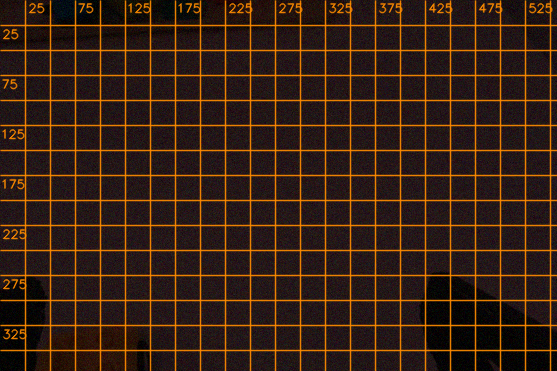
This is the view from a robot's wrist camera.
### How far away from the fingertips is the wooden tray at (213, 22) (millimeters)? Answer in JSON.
{"answer_mm": 349}

